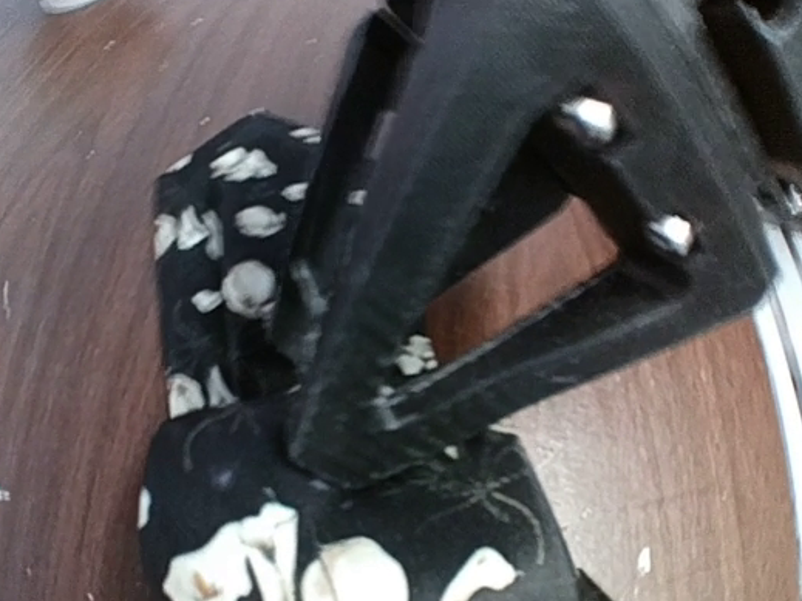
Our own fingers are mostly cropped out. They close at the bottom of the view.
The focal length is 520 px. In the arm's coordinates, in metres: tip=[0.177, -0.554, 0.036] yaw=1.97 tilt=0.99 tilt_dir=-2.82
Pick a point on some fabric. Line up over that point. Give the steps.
Fabric: pixel (428, 578)
Going straight down, the gripper lands at: (394, 596)
Error right in the image: about 0.002 m
Error up in the image: about 0.001 m
Image right, in the arm's axes = (cos(yaw), sin(yaw)) = (cos(1.97), sin(1.97)) = (-0.389, 0.921)
Image up, in the arm's axes = (-sin(yaw), cos(yaw)) = (-0.921, -0.389)
Move = error right * image right + error up * image up = 0.002 * (-0.389, 0.921) + 0.001 * (-0.921, -0.389) = (-0.002, 0.001) m
Target = tip + move = (0.177, -0.554) + (-0.002, 0.001) = (0.175, -0.553) m
Distance to move = sqrt((-0.002)^2 + 0.001^2) = 0.002 m
Lined up to begin with (within 0.02 m)? 0.002 < 0.02, so yes
